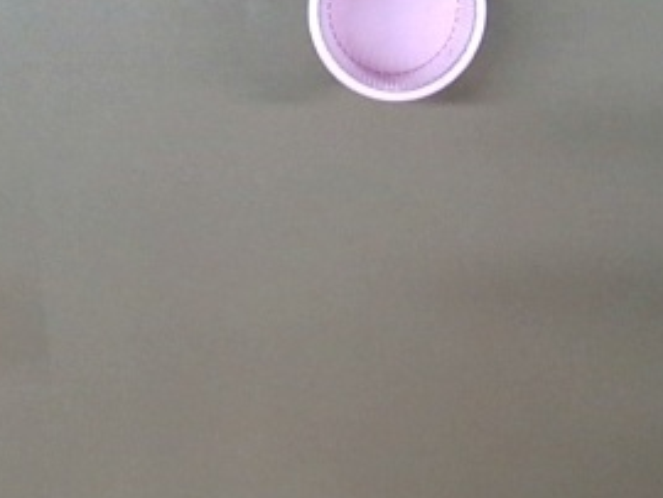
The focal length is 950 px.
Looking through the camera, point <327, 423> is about 64 cm away.
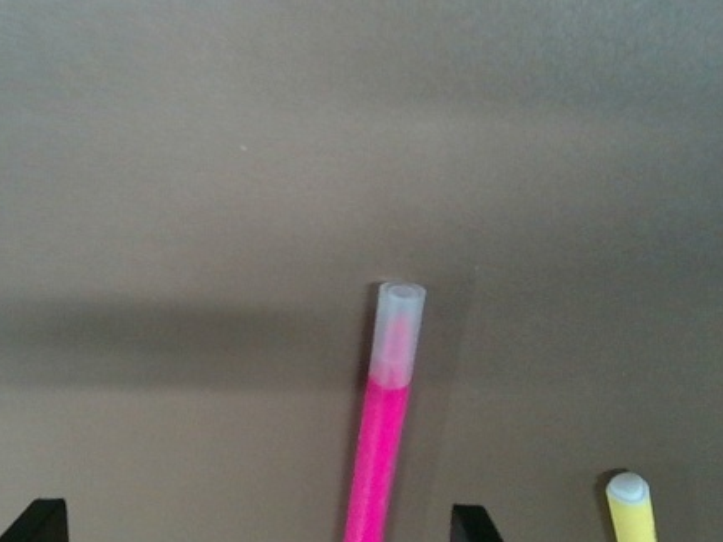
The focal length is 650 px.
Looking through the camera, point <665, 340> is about 25 cm away.
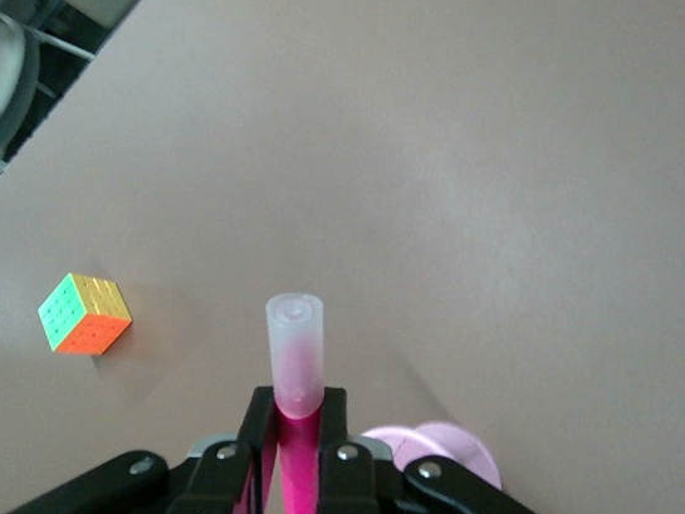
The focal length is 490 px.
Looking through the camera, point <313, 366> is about 14 cm away.
